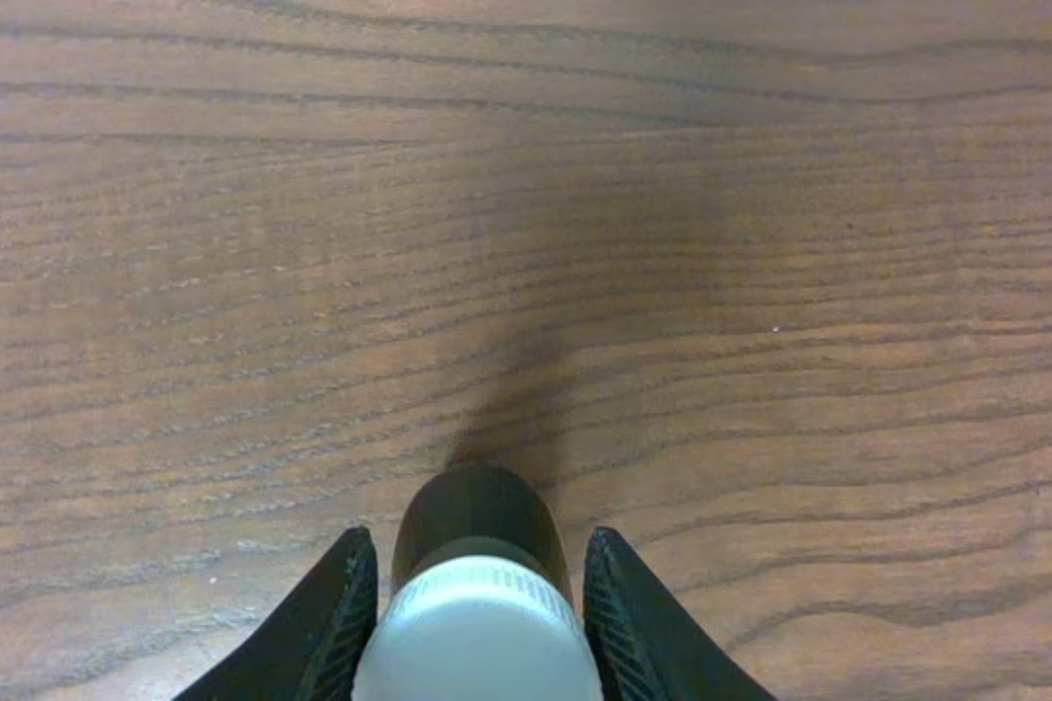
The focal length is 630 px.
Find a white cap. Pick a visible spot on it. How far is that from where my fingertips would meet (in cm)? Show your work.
Where the fingertips would meet: at (480, 580), depth ≈ 9.5 cm
White cap: at (476, 641), depth ≈ 7.2 cm
Forward = object depth - fingertip depth = 7.2 - 9.5 = -2.3 cm
Right of the fingertips ≈ 0.0 cm
Down from the fingertips ≈ -0.1 cm
Total distance = sqrt(forward^2 + right^2 + down^2) = sqrt((-2.3)^2 + 0.0^2 + (-0.1)^2) = 2.3 cm
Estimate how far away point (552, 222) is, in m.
0.20
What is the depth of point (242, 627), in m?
0.18
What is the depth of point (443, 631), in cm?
7.2
